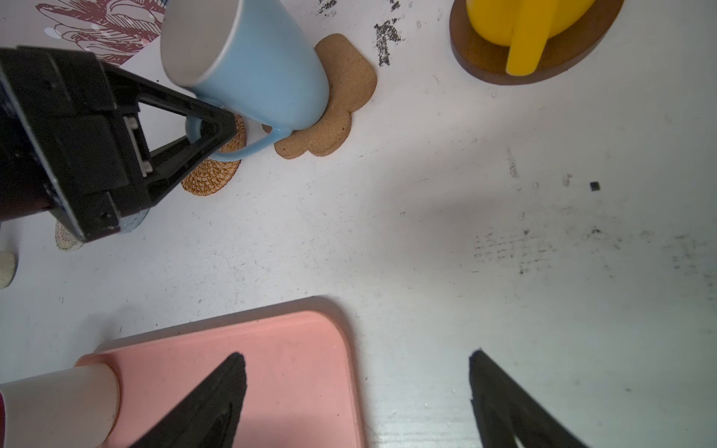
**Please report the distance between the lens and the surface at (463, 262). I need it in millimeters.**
about 181 mm

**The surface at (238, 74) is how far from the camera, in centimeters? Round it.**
about 16 cm

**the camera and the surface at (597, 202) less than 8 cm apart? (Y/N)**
N

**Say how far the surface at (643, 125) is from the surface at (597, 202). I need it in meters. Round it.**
about 0.05 m

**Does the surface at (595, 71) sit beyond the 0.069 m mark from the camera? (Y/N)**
Y

